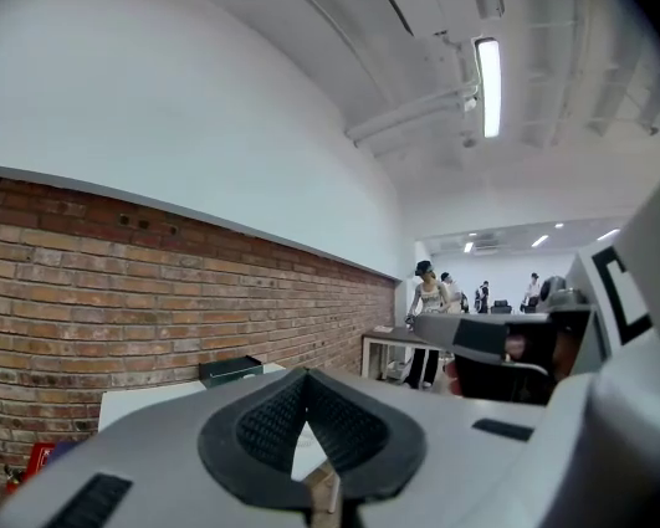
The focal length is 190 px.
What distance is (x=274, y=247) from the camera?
1.05 meters

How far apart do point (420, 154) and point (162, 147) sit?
3.17m

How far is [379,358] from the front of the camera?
225.0 cm

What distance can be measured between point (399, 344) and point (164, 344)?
1811mm

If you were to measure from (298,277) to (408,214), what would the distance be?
9.234 feet

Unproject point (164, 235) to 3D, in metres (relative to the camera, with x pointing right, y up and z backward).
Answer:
(-0.648, 0.125, -0.577)

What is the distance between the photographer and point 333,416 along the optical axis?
0.250 ft

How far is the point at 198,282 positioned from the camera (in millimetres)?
677

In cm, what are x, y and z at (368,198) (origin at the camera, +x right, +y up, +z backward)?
(43.5, 73.3, -204.8)

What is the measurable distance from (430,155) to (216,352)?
351.9 cm

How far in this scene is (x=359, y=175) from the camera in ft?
6.36

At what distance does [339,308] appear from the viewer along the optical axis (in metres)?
1.57

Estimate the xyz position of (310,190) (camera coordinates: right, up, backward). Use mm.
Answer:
(-122, 478, -1175)

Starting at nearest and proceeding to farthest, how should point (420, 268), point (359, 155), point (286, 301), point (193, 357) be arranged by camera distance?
point (193, 357), point (286, 301), point (359, 155), point (420, 268)

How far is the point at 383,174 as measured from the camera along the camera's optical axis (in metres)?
2.78

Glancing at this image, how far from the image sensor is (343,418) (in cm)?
7.1

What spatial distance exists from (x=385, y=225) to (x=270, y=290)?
1.94 meters

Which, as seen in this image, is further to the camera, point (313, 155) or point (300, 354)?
point (313, 155)

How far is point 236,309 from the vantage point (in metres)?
0.81

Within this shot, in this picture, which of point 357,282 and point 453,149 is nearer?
point 357,282

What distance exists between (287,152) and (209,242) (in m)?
0.72

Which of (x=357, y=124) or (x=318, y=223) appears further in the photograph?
(x=357, y=124)

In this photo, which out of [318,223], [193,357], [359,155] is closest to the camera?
[193,357]
